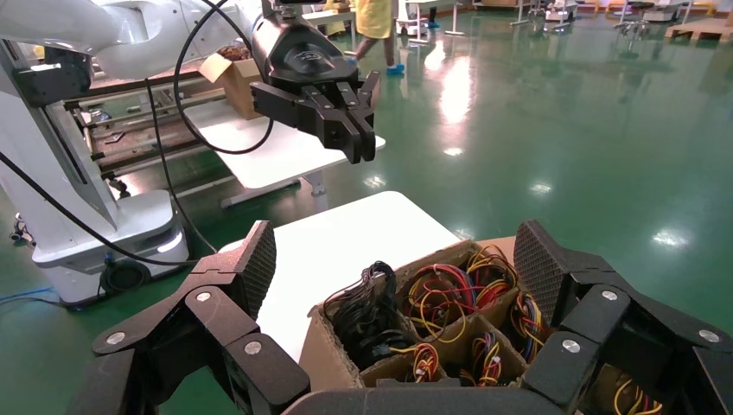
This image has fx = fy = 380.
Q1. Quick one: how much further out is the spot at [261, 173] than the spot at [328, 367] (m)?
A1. 0.89 m.

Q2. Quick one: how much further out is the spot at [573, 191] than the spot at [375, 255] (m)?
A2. 1.27 m.

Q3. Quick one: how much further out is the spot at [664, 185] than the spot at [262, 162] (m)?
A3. 0.80 m.

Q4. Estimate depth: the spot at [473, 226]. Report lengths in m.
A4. 2.00 m.

